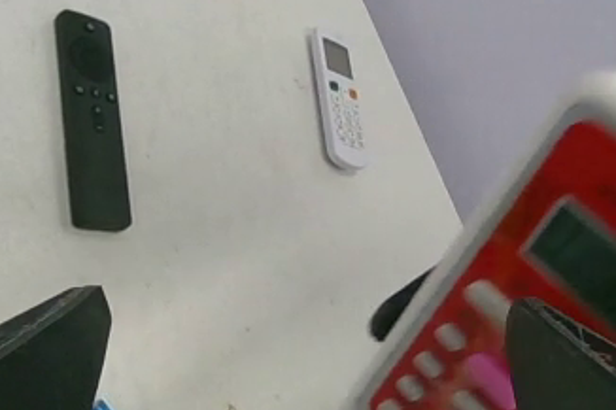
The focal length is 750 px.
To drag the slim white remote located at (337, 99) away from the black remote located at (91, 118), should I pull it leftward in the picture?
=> no
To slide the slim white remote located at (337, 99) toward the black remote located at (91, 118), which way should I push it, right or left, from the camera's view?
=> left
